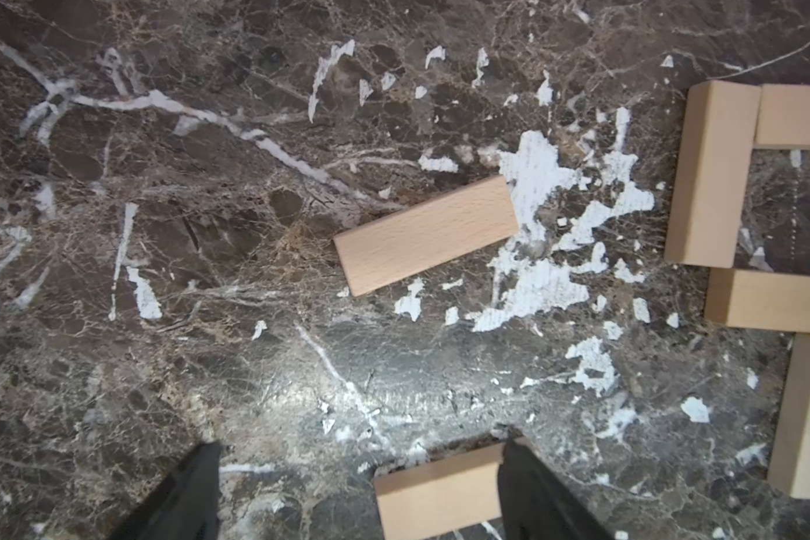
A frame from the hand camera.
Question: Report the depth value at the plank at (x=750, y=297).
Answer: 212 millimetres

Question: Measure the sideways offset of the block at (x=409, y=241) from the jaws.
Answer: Right by 24 millimetres

Question: How far does the block at (x=409, y=241) lie from the point of view of this shot?
Answer: 191 millimetres

